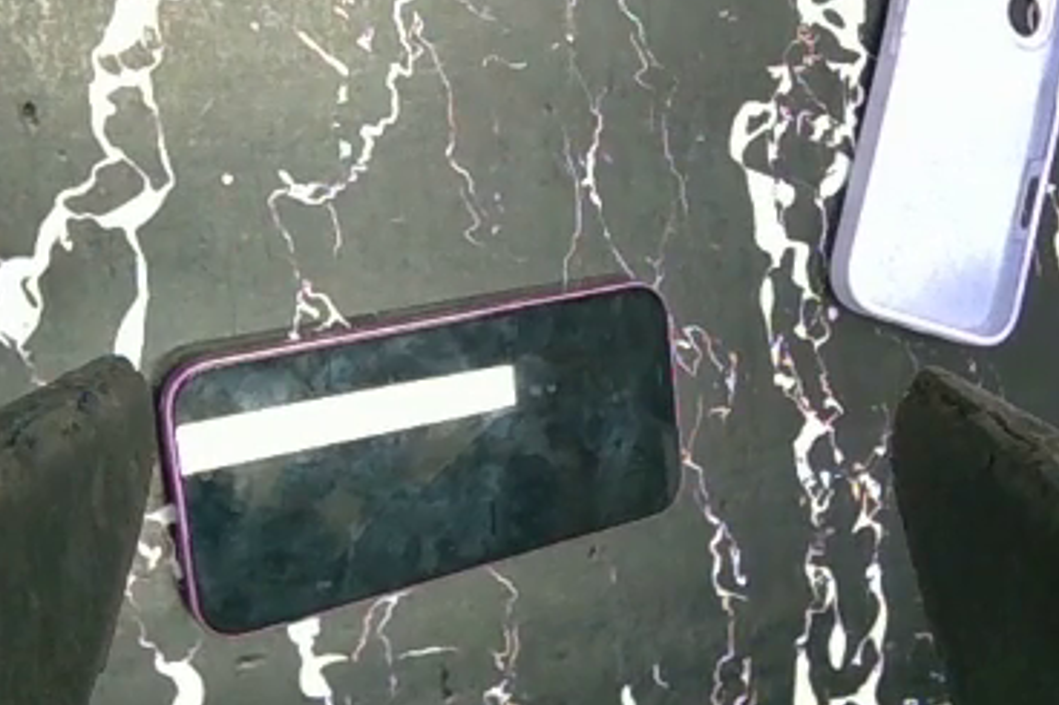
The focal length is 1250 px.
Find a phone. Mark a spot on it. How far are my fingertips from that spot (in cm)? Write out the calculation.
Where the fingertips would meet: at (518, 391), depth ~ 14.9 cm
Phone: at (421, 453), depth ~ 32.8 cm
Ahead = object depth - fingertip depth = 32.8 - 14.9 = 17.9 cm
Right of the fingertips ~ -2.8 cm
Down from the fingertips ~ 3.8 cm
Straight-line distance = sqrt(ahead**2 + right**2 + down**2) = sqrt(17.9**2 + (-2.8)**2 + 3.8**2) = 18.5 cm
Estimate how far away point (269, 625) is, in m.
0.312
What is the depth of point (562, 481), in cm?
35.0
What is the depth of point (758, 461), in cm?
39.2
